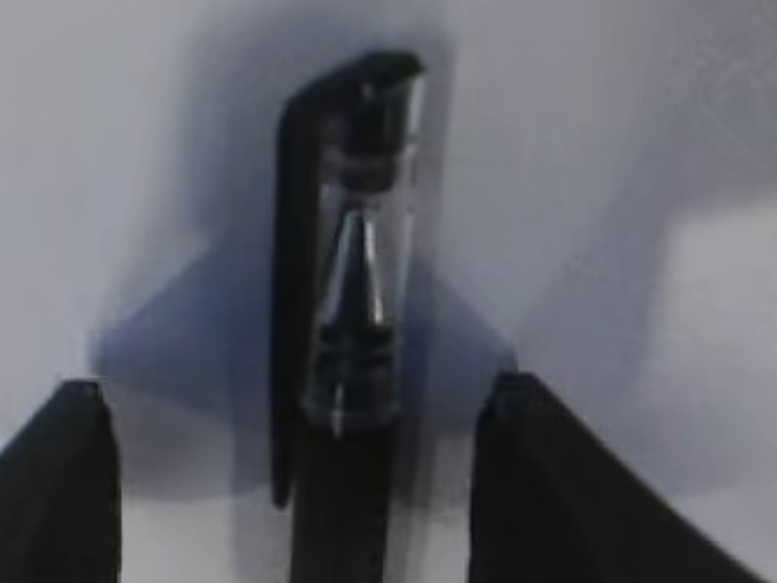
How far would my fingertips travel in a straight line to get to the capped pen located at <348, 357>? 0.015 m
